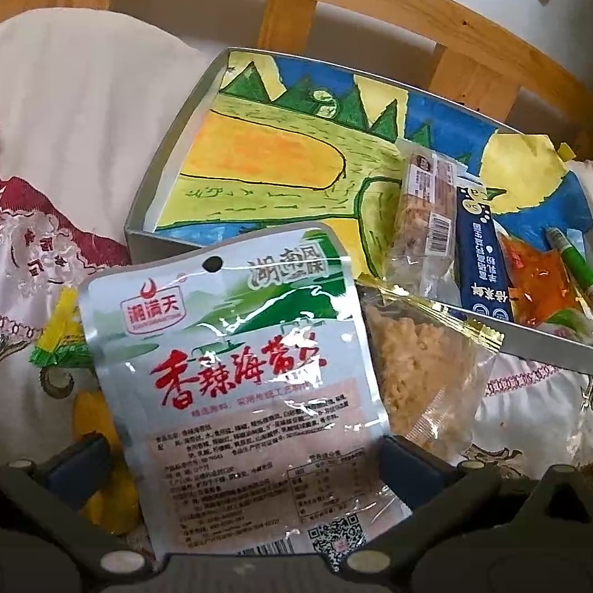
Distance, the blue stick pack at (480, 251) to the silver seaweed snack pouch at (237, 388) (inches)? 8 in
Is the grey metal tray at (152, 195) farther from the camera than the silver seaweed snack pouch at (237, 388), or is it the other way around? the grey metal tray
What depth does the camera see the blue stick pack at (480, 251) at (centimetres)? 25 cm
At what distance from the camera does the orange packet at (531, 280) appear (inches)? 10 in
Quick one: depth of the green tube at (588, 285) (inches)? 9 in
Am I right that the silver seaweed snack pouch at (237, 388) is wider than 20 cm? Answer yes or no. no
